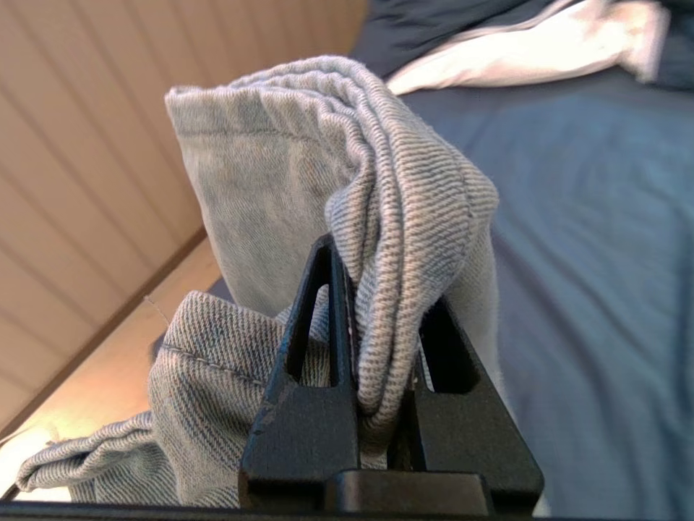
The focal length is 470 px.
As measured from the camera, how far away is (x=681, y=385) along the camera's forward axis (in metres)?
0.546

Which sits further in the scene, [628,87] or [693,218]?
[628,87]

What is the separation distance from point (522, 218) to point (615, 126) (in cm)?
27.4

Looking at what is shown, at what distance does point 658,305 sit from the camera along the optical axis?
24.10 inches

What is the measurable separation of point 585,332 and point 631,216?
22.0 cm

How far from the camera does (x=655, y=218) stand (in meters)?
0.697

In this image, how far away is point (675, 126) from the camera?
803 mm

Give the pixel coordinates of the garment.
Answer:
[306, 166]

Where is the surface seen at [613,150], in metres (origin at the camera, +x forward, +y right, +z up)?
(0.799, 0.447, 0.186)

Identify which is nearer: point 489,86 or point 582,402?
point 582,402

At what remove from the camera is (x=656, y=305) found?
61.2 cm

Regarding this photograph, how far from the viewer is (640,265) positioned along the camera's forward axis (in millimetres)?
654

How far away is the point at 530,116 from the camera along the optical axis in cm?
89.0

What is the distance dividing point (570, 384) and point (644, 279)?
0.189 meters

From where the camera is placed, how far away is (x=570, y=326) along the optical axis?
61.9 cm

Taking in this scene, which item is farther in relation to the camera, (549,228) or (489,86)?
(489,86)

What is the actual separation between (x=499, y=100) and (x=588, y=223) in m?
0.346

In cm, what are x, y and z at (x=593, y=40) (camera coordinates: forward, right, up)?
(89.5, 46.6, 41.7)
